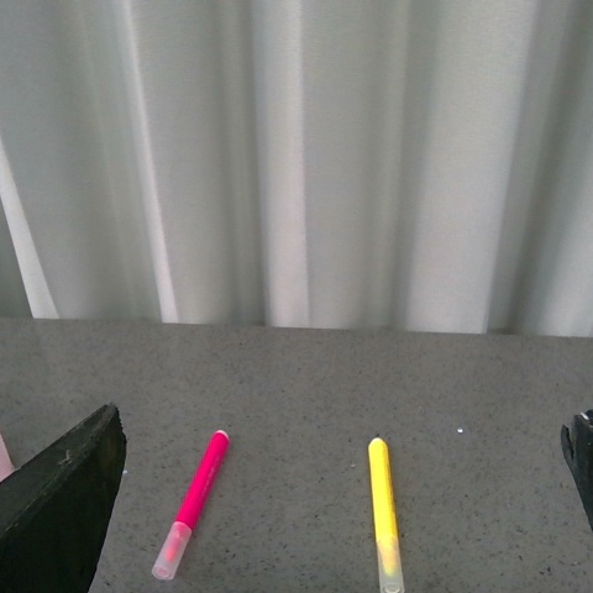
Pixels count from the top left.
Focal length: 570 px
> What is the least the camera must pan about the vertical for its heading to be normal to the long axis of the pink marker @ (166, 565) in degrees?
79
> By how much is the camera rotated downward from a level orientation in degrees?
27
